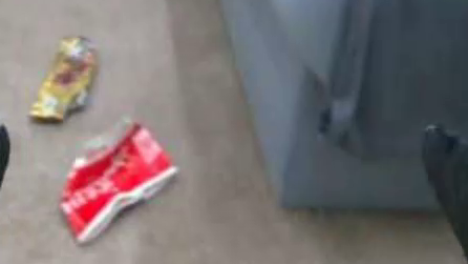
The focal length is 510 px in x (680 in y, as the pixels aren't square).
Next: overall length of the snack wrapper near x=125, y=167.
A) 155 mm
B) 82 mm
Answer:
A
